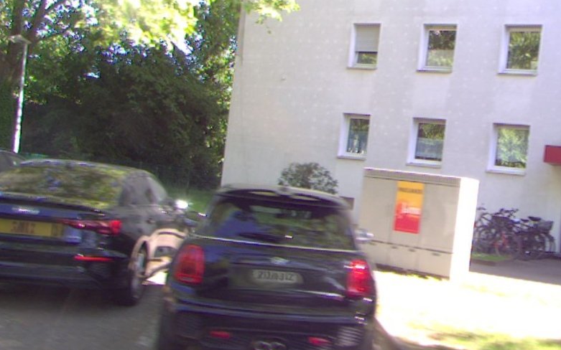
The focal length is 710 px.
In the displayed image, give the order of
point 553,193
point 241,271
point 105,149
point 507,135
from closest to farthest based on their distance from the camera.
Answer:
point 241,271
point 553,193
point 507,135
point 105,149

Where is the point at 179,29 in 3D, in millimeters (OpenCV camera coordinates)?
(-1670, -2456, 13404)

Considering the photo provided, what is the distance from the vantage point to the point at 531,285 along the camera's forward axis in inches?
466

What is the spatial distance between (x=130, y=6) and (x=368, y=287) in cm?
913

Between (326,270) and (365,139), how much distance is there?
17.5 metres

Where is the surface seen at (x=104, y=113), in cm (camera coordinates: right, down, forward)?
(-834, -283, 3805)

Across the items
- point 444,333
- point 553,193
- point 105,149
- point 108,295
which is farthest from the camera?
point 105,149

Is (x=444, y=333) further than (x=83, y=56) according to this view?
No

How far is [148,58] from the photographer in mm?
37480

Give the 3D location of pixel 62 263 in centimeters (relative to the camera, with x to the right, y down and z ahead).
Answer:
(-197, 81, 718)

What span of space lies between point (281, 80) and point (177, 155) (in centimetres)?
1658

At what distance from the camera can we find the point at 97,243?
724 cm

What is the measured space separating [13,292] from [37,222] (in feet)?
4.51

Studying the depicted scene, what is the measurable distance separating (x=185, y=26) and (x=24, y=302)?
6.69 m

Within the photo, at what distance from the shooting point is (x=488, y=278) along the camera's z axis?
1223cm

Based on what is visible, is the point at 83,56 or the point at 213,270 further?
the point at 83,56

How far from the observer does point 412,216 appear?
11.8 meters

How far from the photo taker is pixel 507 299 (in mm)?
10036

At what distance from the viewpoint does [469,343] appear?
6920 millimetres

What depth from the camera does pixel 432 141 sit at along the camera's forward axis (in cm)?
2121

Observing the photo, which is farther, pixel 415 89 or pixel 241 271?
pixel 415 89

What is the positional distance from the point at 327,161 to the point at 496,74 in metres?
6.17

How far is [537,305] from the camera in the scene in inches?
379
